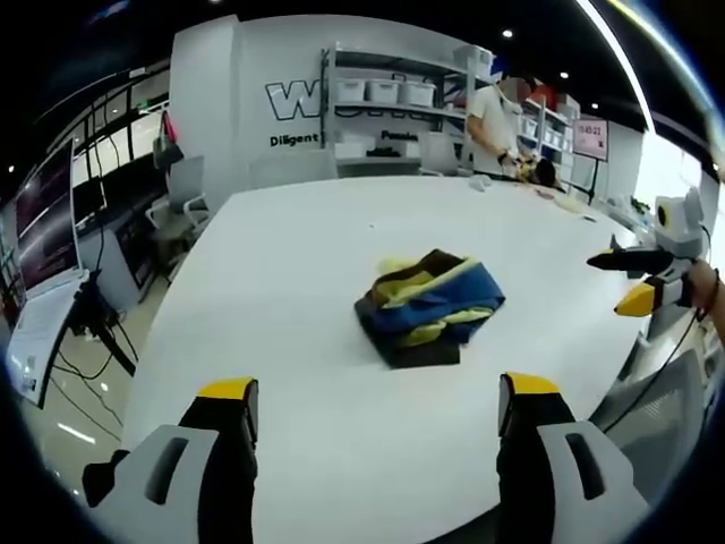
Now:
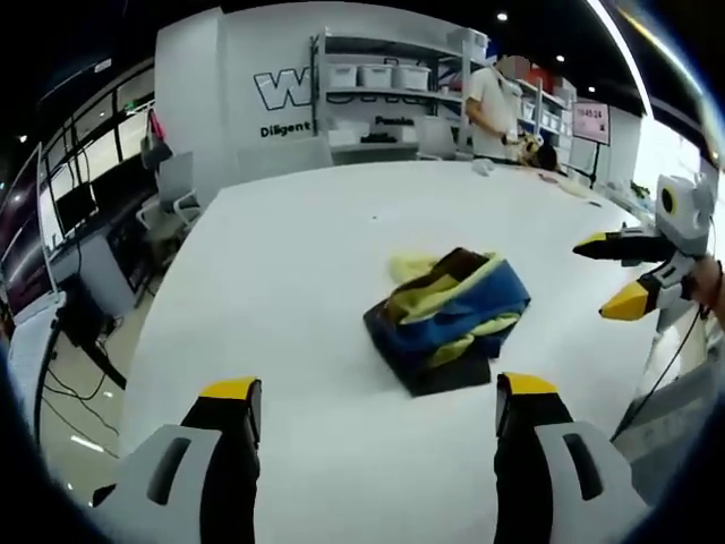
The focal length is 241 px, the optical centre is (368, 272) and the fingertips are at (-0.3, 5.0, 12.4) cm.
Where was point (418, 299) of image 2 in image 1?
[398, 288]
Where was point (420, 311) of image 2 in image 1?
[399, 298]
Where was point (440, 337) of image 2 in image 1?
[414, 320]
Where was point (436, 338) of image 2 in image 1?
[411, 320]
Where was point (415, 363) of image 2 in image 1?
[393, 340]
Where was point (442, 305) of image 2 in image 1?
[418, 295]
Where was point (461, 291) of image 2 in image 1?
[436, 285]
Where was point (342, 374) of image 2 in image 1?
[332, 355]
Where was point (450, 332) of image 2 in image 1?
[423, 317]
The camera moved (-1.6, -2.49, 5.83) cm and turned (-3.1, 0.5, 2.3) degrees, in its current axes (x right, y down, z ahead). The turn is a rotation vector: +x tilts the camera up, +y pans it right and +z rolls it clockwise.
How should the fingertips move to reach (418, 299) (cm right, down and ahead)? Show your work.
Match in image 1: (398, 288)
Lens distortion: small
Corrected for the turn = (398, 288) rotated by (3.1, -0.5, -2.3) degrees = (396, 274)
Disparity in y = 274 - 299 = -25 px
Pixels from centre = 274 - 272 = 2 px
Depth = (focal length * move down - pixels from centre * move ahead) / disparity = (241 * (-2.49) - 2 * 5.83) / (-25) = (-600.09 - 11.66) / (-25) = -611.75 / (-25) = 24.5 cm
Right of the camera = (x - centre x) * depth / focal length = (418 - 368) * 24.5 / 241 = 5.1 cm
Down from the camera = (y - centre y) * depth / focal length = (299 - 272) * 24.5 / 241 = 2.7 cm
From the fingertips = (right, down, depth) - fingertips = (5.1, 2.7, 24.5) - (-0.3, 5.0, 12.4) = (5.4, -2.3, 12.1) cm
Is that point where the fingertips would close? no
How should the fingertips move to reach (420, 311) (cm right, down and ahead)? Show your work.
Match in image 1: (399, 298)
Lens distortion: small
Corrected for the turn = (399, 298) rotated by (3.1, -0.5, -2.3) degrees = (397, 284)
Disparity in y = 284 - 311 = -27 px
Pixels from centre = 284 - 272 = 12 px
Depth = (focal length * move down - pixels from centre * move ahead) / disparity = (241 * (-2.49) - 12 * 5.83) / (-27) = (-600.09 - 69.96) / (-27) = -670.05 / (-27) = 24.8 cm
Right of the camera ~ 5.6 cm
Down from the camera ~ 4.1 cm
From the fingertips = (right, down, depth) - fingertips = (5.6, 4.1, 24.8) - (-0.3, 5.0, 12.4) = (5.9, -0.9, 12.4) cm
Is that point where the fingertips would close? no
